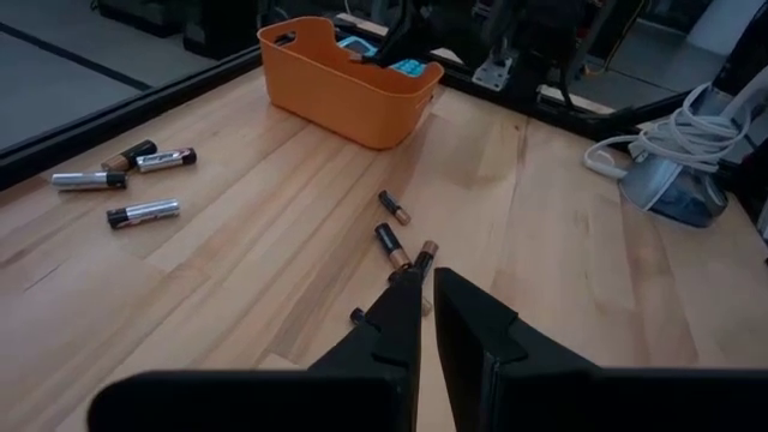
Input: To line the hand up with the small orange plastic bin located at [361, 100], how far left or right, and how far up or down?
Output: 0.038m to the left and 0.033m up, roughly.
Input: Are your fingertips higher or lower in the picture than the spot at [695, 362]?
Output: The fingertips are higher in the picture.
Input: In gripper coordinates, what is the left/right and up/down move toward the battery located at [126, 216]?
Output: The sideways and vertical offset from the gripper's axis to the battery located at [126, 216] is 0.211m to the left and 0.044m down.
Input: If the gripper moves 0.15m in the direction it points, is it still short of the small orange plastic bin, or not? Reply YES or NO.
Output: YES
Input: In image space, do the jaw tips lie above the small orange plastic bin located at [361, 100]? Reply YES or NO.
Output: NO.
